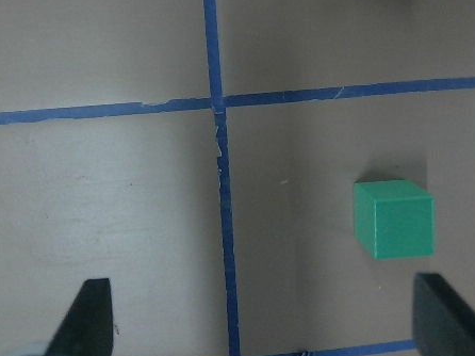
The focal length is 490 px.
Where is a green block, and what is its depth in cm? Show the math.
Pixel: (393, 209)
Endpoints: (355, 220), (433, 220)
Span in pixels = 433 - 355 = 78 px
Physical span ≈ 6.2 cm
Distance = focal length × physical span / span in pixels = 490 × 6.2 / 78 = 38.9 cm
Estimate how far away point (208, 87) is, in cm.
40.9
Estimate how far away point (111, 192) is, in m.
0.41
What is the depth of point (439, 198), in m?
0.44
